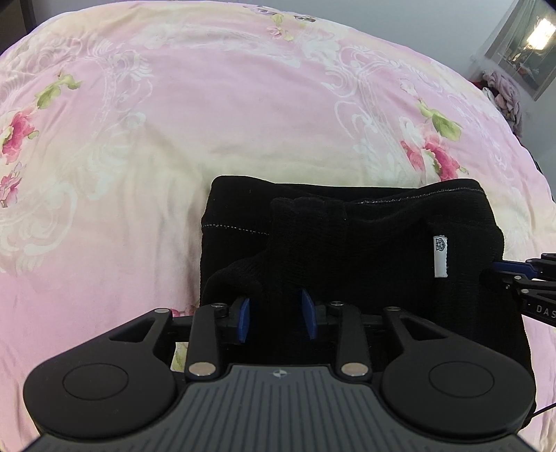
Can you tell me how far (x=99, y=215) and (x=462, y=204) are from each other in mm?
297

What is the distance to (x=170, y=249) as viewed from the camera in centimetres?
18.6

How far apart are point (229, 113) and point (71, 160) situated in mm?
175

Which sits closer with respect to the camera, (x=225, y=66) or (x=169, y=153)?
(x=169, y=153)

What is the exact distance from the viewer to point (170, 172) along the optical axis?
210 mm

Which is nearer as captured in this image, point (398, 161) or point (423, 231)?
point (423, 231)

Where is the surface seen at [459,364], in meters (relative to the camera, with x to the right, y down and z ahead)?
(0.050, 0.037, 0.052)

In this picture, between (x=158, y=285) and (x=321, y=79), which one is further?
(x=321, y=79)

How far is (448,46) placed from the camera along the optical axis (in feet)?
3.76

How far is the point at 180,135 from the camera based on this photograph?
0.23 m

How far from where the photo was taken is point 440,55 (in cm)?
123.5

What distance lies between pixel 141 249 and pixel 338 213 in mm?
146

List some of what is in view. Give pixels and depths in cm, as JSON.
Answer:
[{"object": "white label", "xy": [440, 256], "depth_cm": 15.1}, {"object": "pink floral bedspread", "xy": [209, 122], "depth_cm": 23.9}]

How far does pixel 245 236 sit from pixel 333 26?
49.3 centimetres

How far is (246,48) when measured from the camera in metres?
0.30

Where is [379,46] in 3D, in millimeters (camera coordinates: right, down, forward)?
(207, -376, 401)

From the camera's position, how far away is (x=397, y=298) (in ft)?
0.49

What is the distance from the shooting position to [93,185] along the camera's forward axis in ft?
0.62
